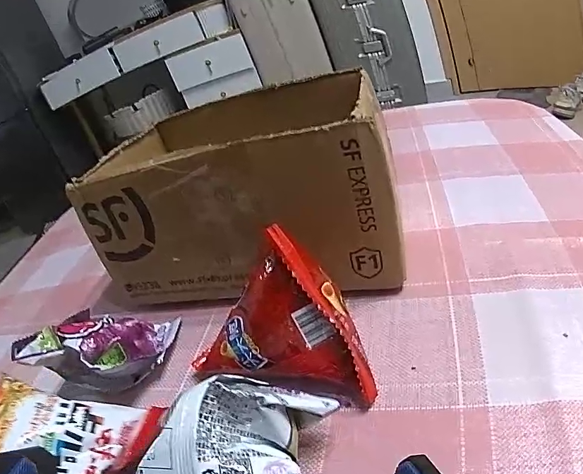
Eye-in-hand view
Checking the spot at pixel (205, 457) against the spot at pixel (399, 20), the one with less depth is the spot at pixel (205, 457).
From the viewpoint, the spot at pixel (425, 352) is farther than the silver-purple bag located at (224, 472) by approximately 8 centimeters.
Between the spot at pixel (399, 20) and the silver-purple bag located at (224, 472), the distance is 198 centimeters.
